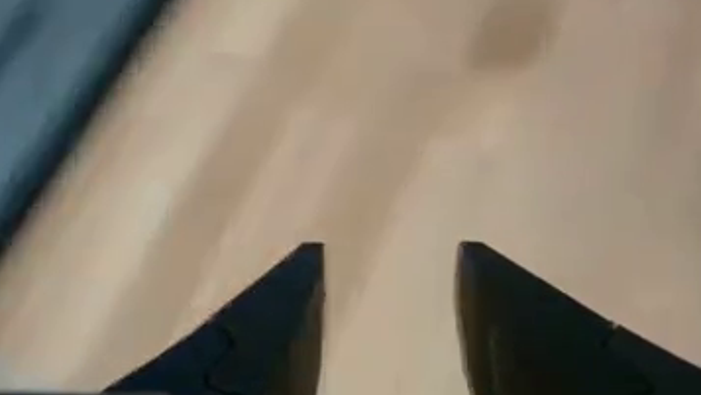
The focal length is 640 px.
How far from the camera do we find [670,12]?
41.7 centimetres

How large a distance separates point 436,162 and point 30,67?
1.861m

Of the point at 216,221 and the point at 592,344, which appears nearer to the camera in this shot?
the point at 592,344

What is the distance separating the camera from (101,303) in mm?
409

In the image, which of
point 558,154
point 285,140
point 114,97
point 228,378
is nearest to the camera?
point 228,378

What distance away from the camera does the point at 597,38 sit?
421 millimetres

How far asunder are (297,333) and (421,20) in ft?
1.345

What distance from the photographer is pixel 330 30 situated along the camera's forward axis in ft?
1.545

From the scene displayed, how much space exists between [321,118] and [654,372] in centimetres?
38.3

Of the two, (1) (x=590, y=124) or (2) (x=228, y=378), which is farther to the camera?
(1) (x=590, y=124)

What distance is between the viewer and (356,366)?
35.9cm

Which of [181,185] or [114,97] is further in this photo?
[114,97]

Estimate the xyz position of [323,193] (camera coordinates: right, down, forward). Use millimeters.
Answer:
(-18, -3, 412)

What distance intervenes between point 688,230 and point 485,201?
0.110m

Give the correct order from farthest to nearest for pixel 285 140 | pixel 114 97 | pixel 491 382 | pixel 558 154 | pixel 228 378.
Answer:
1. pixel 114 97
2. pixel 285 140
3. pixel 558 154
4. pixel 491 382
5. pixel 228 378

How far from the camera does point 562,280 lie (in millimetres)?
356

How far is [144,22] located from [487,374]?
47.2 cm

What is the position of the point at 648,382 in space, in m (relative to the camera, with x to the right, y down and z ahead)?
(0.029, 0.018, 0.063)

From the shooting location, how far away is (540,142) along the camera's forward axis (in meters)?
0.396

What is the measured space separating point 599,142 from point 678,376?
34.8cm

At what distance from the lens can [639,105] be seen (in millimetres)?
393

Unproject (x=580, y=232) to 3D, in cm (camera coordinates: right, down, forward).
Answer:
(13.0, 2.0, 36.5)

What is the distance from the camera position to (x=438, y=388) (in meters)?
0.345
